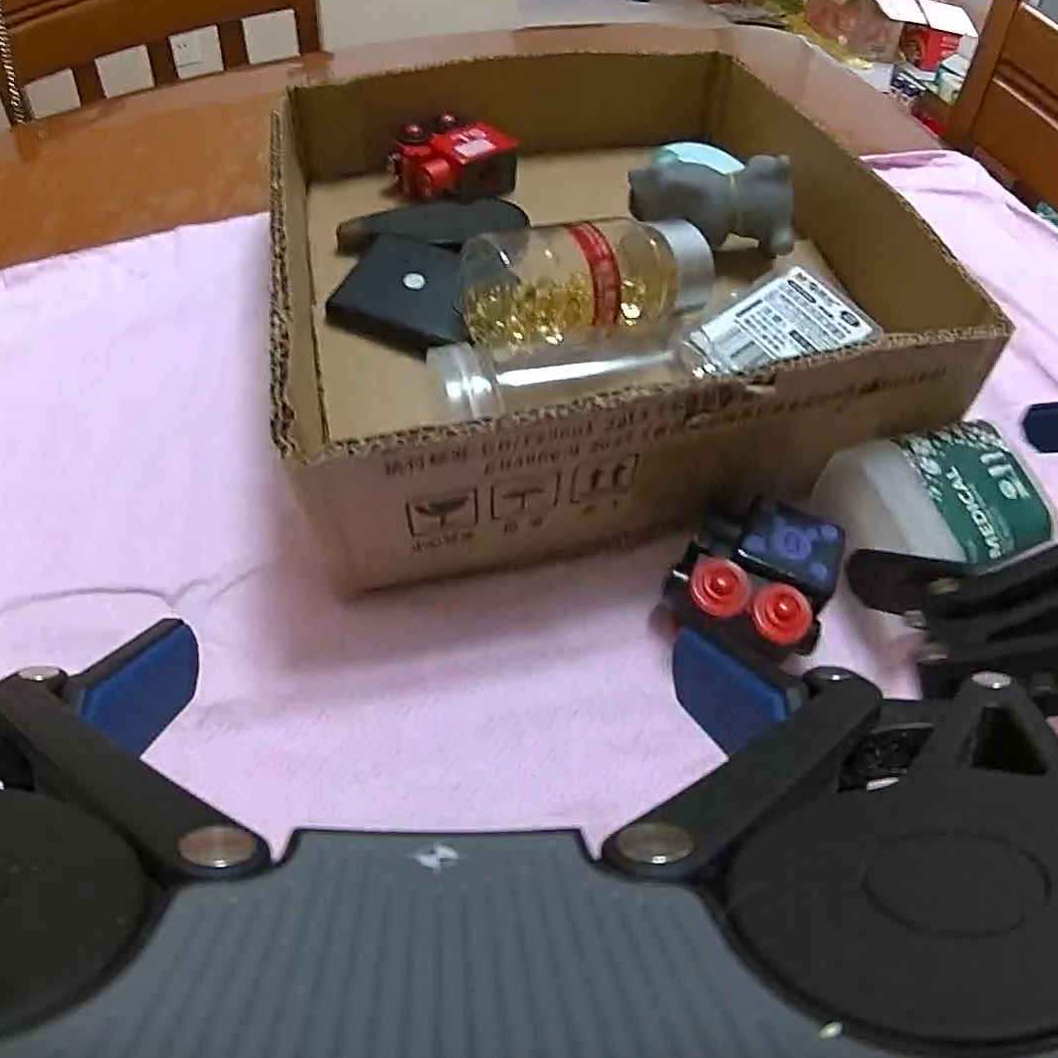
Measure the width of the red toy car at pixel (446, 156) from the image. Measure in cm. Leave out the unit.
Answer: 6.1
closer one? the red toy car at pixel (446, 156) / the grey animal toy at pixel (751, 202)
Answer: grey animal toy
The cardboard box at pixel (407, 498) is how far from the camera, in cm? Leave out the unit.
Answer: 19.8
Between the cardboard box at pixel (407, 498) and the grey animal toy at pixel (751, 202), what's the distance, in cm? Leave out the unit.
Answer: 20.1
